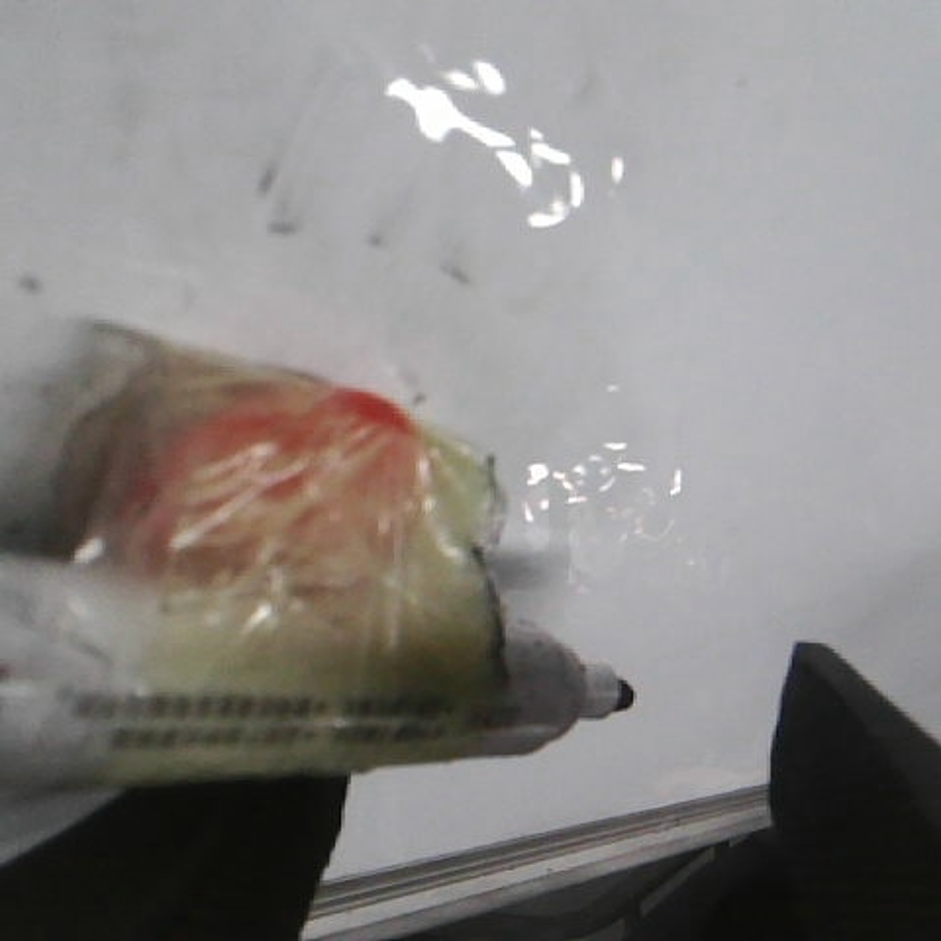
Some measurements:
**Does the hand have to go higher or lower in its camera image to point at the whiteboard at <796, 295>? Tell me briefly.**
Go up to aim at the whiteboard at <796, 295>.

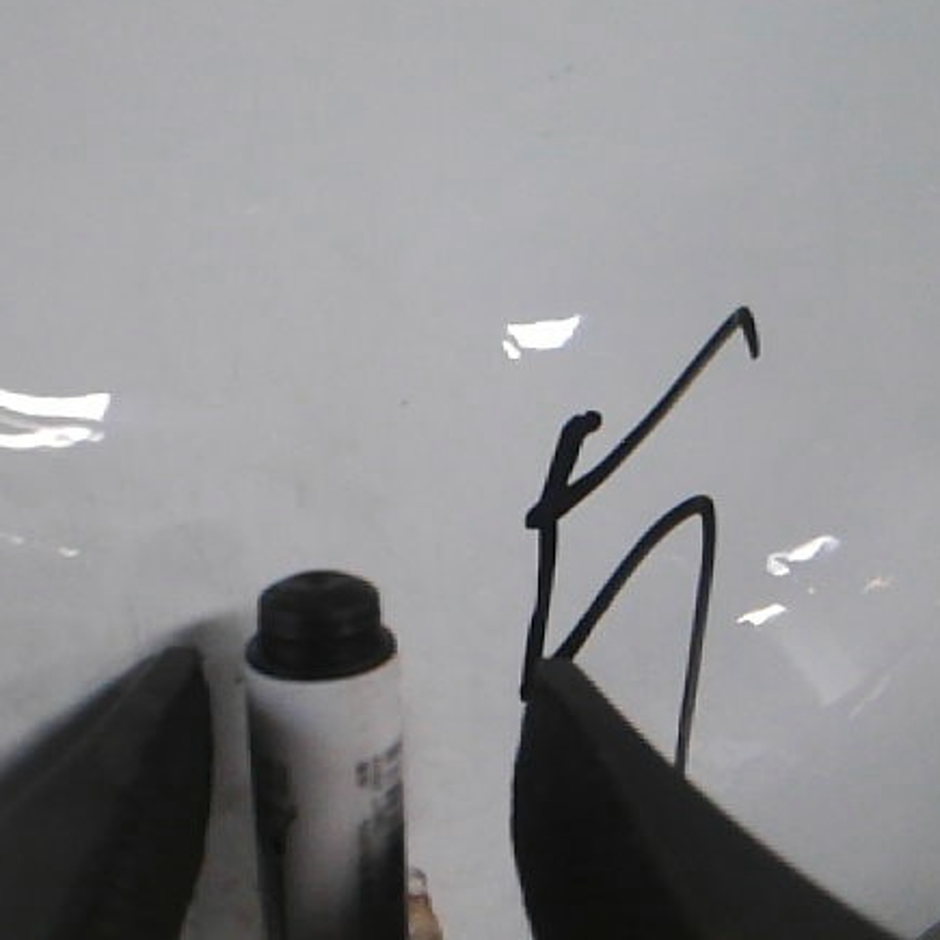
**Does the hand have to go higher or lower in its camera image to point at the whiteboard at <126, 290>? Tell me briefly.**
Go up to aim at the whiteboard at <126, 290>.

